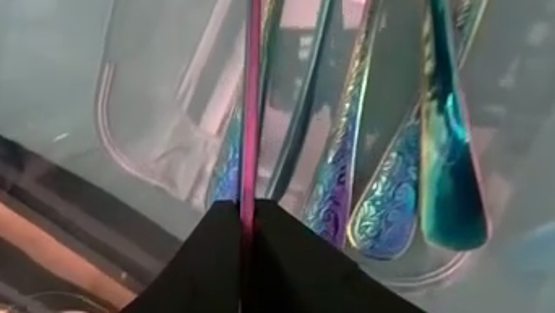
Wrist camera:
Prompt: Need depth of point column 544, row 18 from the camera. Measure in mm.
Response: It's 159 mm away.

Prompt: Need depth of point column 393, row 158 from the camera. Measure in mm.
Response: It's 174 mm away.

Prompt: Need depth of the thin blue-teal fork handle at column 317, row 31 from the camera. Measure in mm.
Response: It's 169 mm away.

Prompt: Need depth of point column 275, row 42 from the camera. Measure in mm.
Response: It's 174 mm away.

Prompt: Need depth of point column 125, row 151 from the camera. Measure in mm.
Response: It's 203 mm away.

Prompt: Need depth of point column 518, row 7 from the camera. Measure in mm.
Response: It's 160 mm away.

